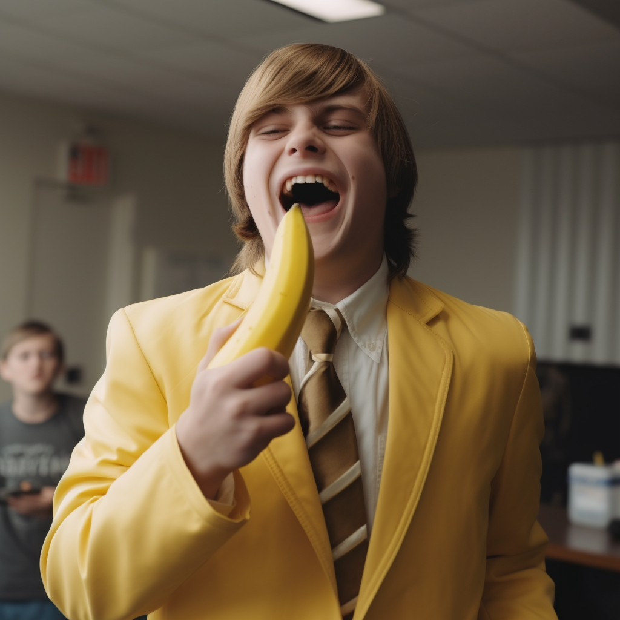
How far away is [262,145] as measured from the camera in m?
1.08

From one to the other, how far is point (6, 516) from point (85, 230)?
2.64 metres

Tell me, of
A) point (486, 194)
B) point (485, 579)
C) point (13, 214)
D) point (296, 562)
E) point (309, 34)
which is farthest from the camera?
point (486, 194)

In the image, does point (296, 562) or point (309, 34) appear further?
point (309, 34)

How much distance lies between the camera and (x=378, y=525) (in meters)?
1.00

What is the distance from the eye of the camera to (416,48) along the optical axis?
3.45 m

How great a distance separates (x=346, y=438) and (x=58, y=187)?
438 cm

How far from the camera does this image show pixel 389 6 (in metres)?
2.95

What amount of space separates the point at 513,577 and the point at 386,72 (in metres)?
3.17

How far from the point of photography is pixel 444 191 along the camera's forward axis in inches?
232

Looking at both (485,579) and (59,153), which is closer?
(485,579)

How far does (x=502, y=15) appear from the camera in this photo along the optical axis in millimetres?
2984

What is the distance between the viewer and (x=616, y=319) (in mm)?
5148

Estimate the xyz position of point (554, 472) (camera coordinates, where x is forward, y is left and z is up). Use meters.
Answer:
(4.24, -1.39, -0.92)

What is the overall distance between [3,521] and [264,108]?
7.77 feet

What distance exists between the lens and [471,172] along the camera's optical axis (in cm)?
575

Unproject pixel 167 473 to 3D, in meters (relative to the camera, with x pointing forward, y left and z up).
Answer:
(0.82, 0.16, -0.18)

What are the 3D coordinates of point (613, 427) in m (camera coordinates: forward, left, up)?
(4.19, -1.70, -0.66)

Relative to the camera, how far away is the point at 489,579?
3.96ft

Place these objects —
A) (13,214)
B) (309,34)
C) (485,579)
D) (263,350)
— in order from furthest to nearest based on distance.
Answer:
(13,214) → (309,34) → (485,579) → (263,350)

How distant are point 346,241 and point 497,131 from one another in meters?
4.33

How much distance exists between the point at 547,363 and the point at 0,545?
3163mm
